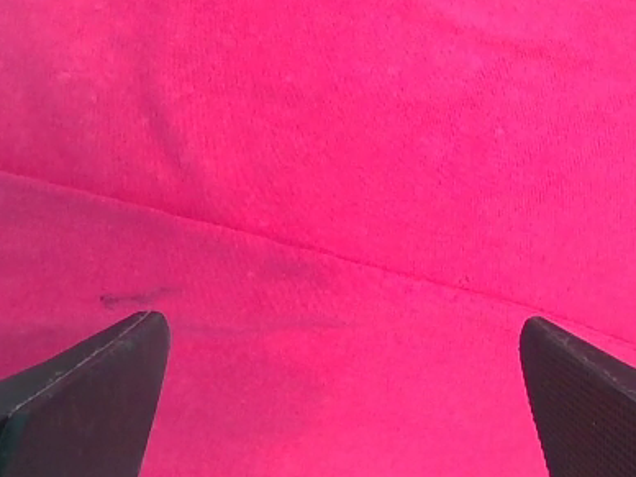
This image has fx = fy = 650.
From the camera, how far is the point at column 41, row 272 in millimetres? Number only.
204

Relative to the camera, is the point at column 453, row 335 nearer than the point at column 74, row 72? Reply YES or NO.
NO.

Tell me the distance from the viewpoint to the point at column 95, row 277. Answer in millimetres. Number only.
208

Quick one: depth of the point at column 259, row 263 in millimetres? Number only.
220

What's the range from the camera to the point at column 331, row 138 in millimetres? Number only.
217

